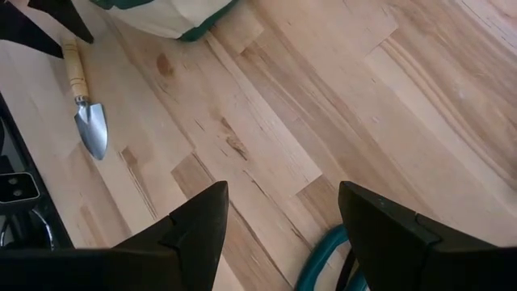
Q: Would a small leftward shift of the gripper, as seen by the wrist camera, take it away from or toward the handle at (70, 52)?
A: toward
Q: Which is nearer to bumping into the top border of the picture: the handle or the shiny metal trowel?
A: the handle
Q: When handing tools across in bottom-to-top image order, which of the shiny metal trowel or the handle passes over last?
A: the handle
